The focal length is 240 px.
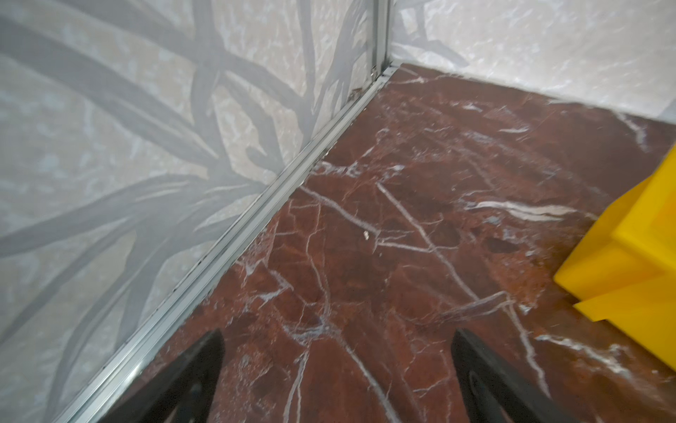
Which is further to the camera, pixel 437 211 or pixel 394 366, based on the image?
pixel 437 211

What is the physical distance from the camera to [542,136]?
0.275 m

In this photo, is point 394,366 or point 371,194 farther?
point 371,194

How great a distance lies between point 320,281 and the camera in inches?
8.42

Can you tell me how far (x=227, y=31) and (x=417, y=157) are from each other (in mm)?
226

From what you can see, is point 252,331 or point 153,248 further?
point 153,248

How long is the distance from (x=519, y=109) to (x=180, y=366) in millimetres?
400

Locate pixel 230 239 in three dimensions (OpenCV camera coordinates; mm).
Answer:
(-135, 35, 300)

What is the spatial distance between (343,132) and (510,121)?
0.208 meters

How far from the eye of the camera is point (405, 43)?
40.2cm

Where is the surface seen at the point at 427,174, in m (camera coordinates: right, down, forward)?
(0.100, -0.037, 0.263)

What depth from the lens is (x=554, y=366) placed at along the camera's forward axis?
0.166 m

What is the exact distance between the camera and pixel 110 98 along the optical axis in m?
0.169

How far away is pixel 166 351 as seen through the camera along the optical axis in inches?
7.78

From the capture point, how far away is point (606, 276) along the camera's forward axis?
0.154 m

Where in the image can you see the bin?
(629, 256)

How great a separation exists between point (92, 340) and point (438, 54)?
1.815 feet

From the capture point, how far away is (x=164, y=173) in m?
0.220
